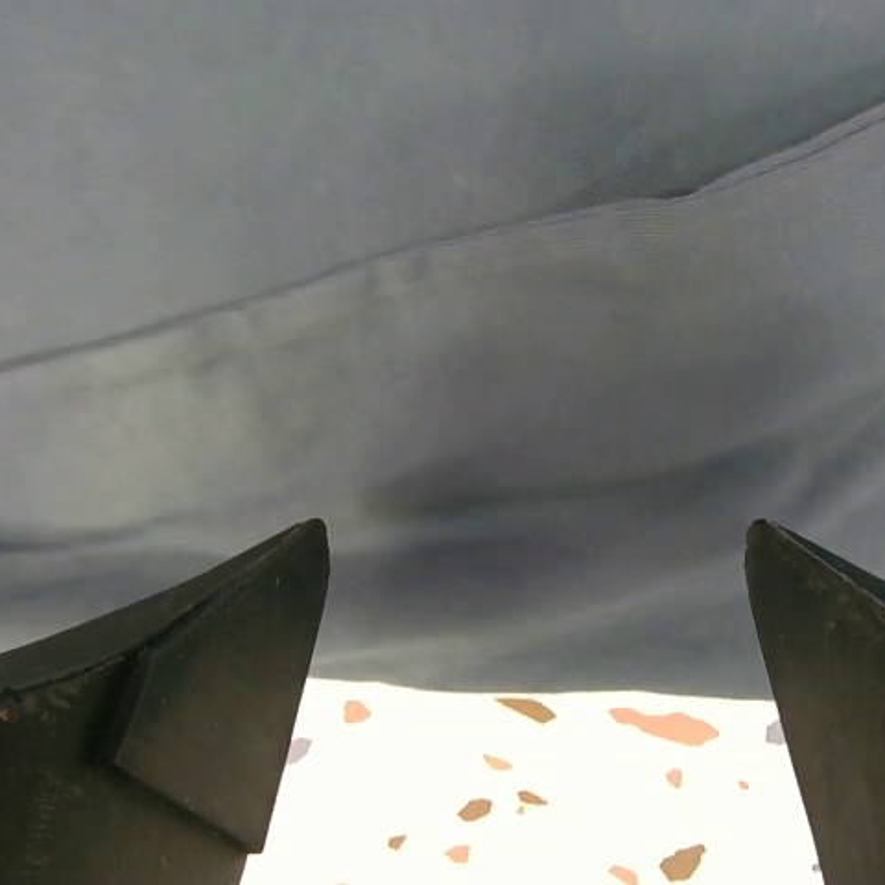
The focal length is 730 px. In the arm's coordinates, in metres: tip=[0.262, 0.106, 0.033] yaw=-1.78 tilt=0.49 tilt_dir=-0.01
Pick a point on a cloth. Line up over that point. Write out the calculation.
Cloth: at (583, 349)
Spot straight below the gripper: (547, 489)
Gap right in the image ≈ 0.008 m
Gap up in the image ≈ 0.034 m
Image right, in the arm's axes = (cos(yaw), sin(yaw)) = (cos(-1.78), sin(-1.78)) = (-0.208, -0.978)
Image up, in the arm's axes = (-sin(yaw), cos(yaw)) = (0.978, -0.208)
Move = gap right × image right + gap up × image up = 0.008 × (-0.208, -0.978) + 0.034 × (0.978, -0.208) = (0.032, -0.015) m
New position = tip + move = (0.262, 0.106) + (0.032, -0.015) = (0.294, 0.091) m
Length of the move = √(0.032² + (-0.015)²) = 0.035 m
Lined up before moving (within 0.02 m)? 0.035 ≥ 0.02, so no
